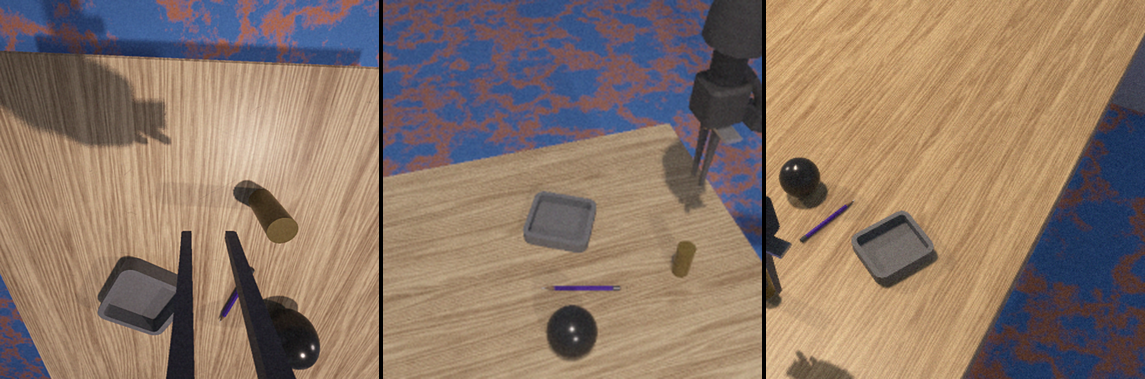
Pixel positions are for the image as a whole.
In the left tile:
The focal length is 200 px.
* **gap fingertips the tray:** 9 inches
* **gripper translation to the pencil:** 2 inches right, then 8 inches down, then 4 inches forward
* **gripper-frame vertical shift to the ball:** 8 inches down
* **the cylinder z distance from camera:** 7 inches
